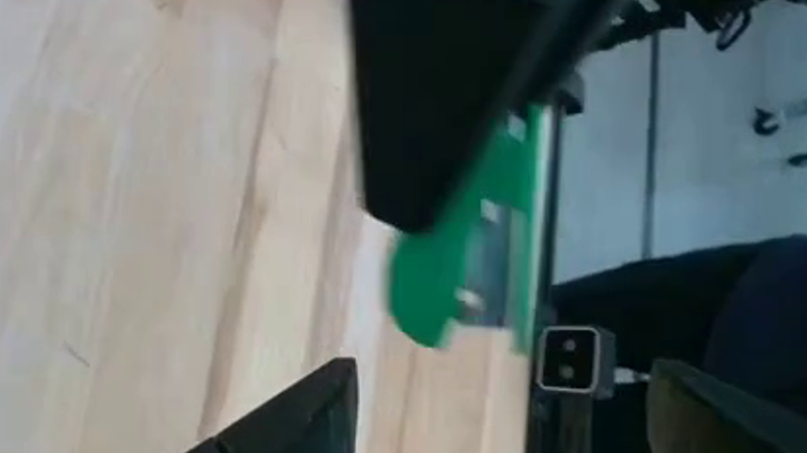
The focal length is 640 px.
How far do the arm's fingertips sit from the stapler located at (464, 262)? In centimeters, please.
2.5 cm
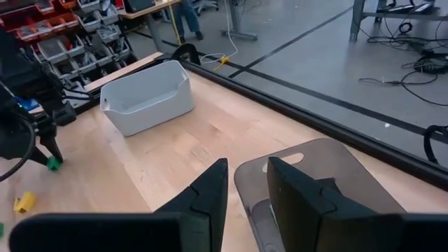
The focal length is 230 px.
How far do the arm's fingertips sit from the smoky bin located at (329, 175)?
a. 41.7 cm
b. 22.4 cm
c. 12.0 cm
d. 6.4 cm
b.
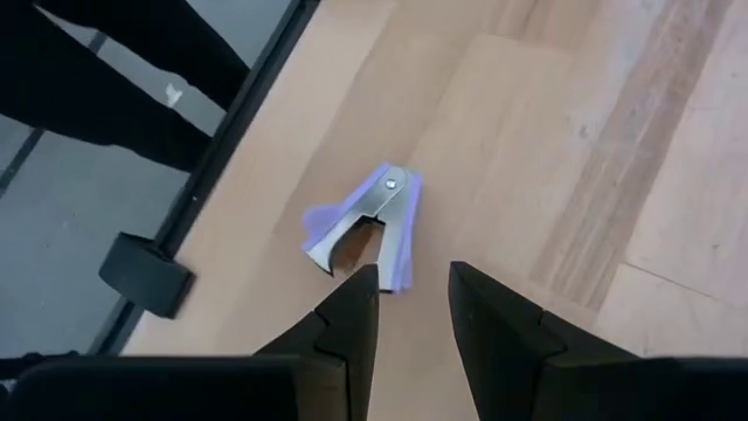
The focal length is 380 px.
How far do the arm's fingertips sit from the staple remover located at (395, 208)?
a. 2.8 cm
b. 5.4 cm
b.
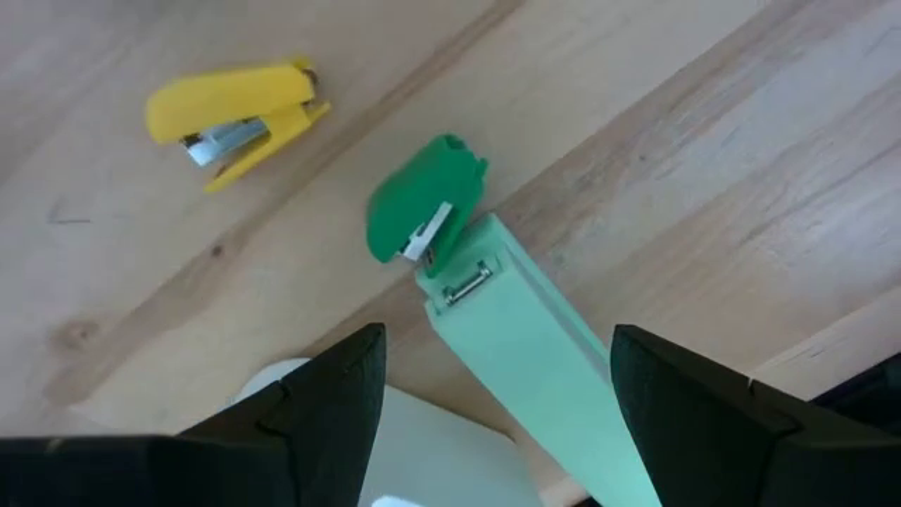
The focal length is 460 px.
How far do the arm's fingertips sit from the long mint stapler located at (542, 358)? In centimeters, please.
2.3 cm
